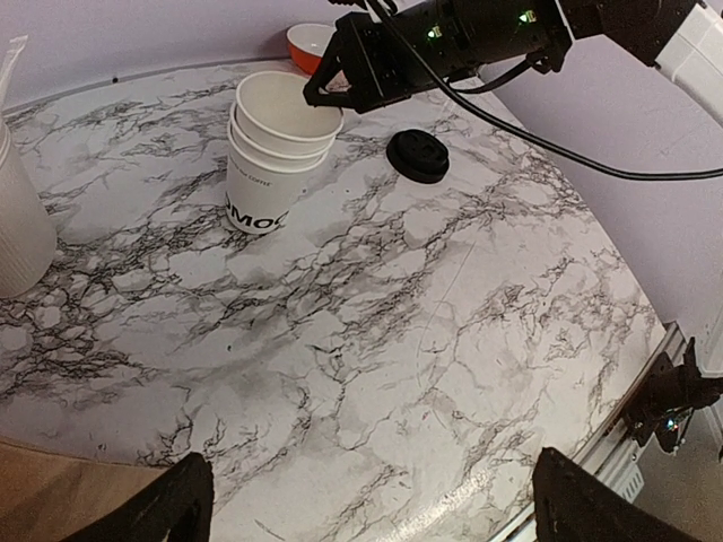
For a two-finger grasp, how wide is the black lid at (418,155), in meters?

0.087 m.

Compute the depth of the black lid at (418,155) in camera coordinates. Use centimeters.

48.0 cm.

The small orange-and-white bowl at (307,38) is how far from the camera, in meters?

0.535 m.

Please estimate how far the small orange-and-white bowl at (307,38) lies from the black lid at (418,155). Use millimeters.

288 mm.

